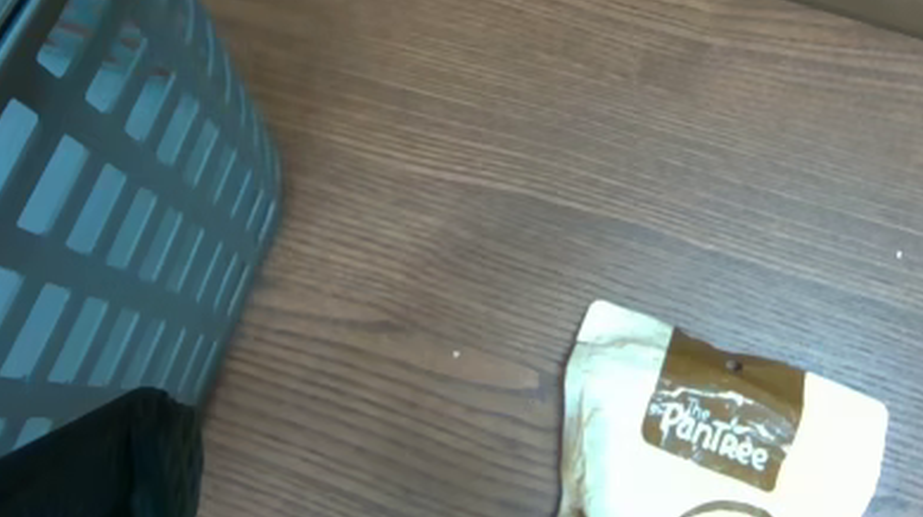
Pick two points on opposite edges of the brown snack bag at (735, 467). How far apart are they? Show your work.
Physical size ≈ 14.8 cm
Opposite edges: (563, 443), (873, 487)
Apparent size = √((873 - 563)² + (487 - 443)²) = 313 px
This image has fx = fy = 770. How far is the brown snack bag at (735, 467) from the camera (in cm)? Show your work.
Distance from the camera = focal length · physical size / apparent size = 770 · 14.8 / 313 = 36.4 cm
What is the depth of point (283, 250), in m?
0.41
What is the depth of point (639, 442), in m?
0.35
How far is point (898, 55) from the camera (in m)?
0.46
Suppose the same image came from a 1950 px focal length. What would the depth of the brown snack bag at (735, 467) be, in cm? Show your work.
Distance from the camera = focal length · physical size / apparent size = 1950 · 14.8 / 313 = 92.2 cm
